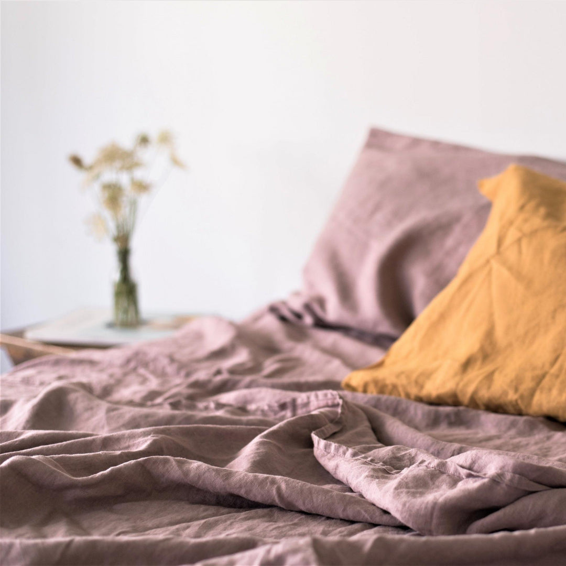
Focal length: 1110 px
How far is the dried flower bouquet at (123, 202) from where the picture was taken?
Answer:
About 2.34 m
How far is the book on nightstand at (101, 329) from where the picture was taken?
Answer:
About 2.32 m
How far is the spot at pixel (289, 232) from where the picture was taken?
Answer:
About 2.51 m
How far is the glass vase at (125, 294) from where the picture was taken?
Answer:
About 2.33 m
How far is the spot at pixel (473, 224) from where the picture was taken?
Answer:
About 1.92 m
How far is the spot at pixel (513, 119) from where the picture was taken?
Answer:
About 2.19 m
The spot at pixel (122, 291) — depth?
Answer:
About 2.33 m
